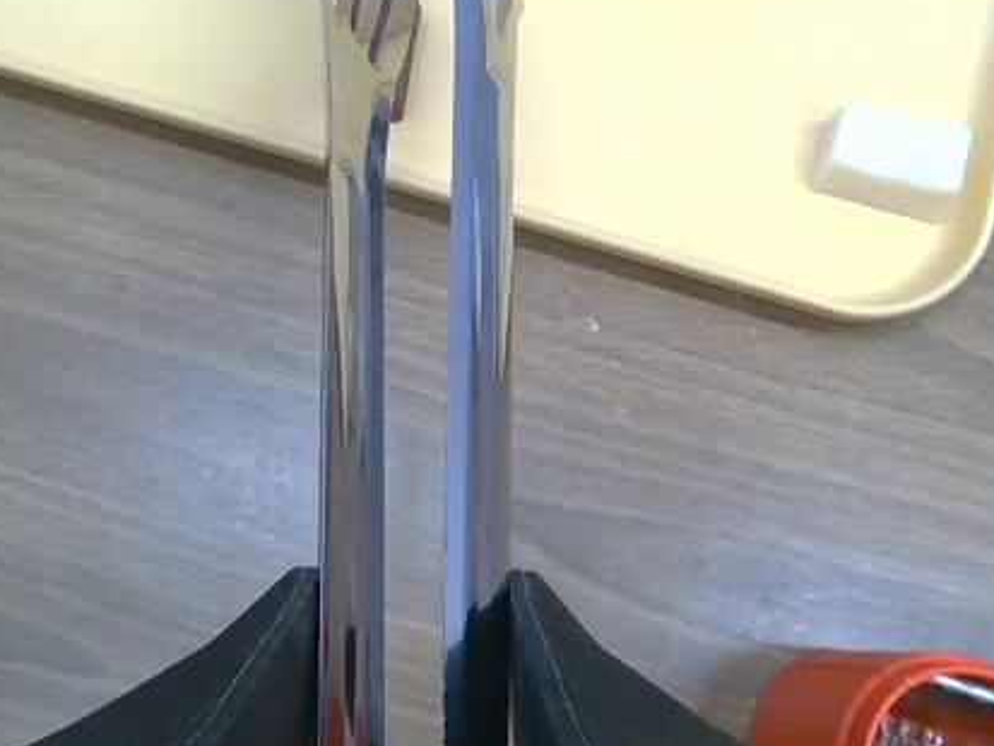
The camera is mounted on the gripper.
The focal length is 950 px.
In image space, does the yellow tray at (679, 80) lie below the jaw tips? No.
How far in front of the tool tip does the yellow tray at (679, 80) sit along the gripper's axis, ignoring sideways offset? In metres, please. Around 0.165 m to go.
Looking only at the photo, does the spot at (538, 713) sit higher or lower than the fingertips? In the photo, the spot at (538, 713) appears lower than the fingertips.
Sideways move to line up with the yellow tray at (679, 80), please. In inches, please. Approximately 2.7 in right.
